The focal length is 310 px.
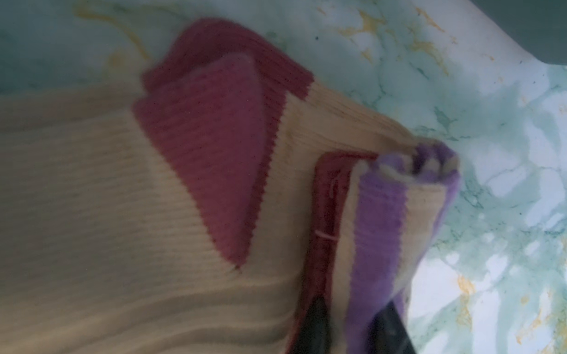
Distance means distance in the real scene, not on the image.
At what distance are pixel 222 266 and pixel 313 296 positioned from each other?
28 mm

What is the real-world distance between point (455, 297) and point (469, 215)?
0.145ft

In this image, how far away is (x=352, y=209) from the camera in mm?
74

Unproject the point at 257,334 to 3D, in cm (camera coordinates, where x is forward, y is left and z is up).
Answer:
(10.8, 0.7, -4.6)

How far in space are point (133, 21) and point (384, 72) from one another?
81mm

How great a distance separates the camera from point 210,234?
9.4 centimetres

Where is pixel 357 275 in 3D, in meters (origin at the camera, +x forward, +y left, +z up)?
(0.077, -0.019, -0.022)

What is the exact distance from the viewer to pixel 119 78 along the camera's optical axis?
87 mm

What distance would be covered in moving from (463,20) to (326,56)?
6.8cm

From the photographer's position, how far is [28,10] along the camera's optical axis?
0.079 metres

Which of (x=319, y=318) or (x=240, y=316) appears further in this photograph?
(x=240, y=316)

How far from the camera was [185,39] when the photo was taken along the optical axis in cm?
8.4

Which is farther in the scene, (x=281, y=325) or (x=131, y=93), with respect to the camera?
(x=281, y=325)

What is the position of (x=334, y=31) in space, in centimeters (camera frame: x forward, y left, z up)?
(10.0, -1.8, 4.7)

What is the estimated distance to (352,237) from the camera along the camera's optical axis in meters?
0.075

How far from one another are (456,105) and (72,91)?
0.135 meters

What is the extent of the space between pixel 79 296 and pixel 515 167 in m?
0.191

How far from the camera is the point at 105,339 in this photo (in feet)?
0.313

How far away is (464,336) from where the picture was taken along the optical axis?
0.575 feet

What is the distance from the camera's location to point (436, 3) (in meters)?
0.109

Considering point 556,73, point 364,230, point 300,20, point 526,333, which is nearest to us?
point 364,230

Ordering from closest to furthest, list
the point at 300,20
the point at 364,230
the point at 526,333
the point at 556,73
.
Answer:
the point at 364,230, the point at 300,20, the point at 556,73, the point at 526,333

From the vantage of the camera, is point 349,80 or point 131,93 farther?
point 349,80
